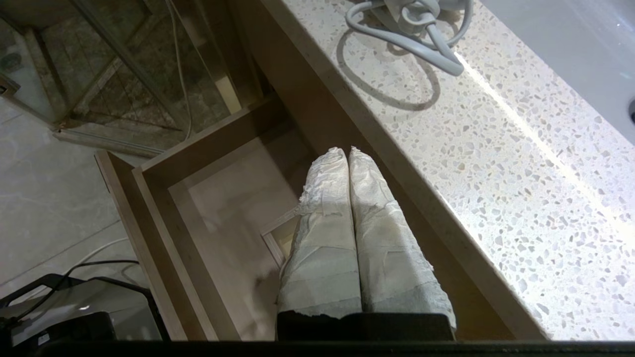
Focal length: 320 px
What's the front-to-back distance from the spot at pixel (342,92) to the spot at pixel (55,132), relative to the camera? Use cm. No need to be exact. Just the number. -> 92
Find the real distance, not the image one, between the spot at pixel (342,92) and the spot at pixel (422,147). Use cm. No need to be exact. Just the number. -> 8
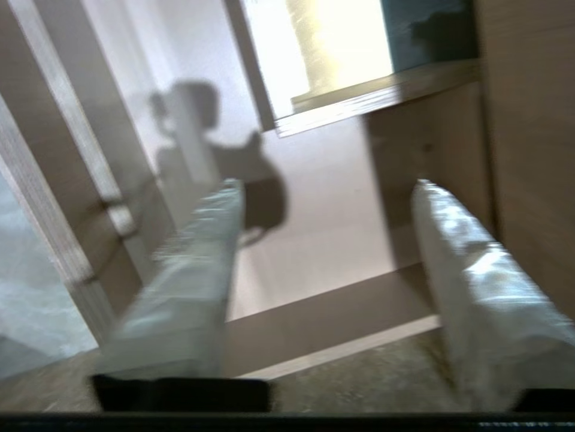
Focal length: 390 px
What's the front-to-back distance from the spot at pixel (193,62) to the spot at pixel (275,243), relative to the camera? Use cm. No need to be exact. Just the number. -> 8
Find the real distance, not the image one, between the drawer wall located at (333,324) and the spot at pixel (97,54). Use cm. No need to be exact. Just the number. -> 43
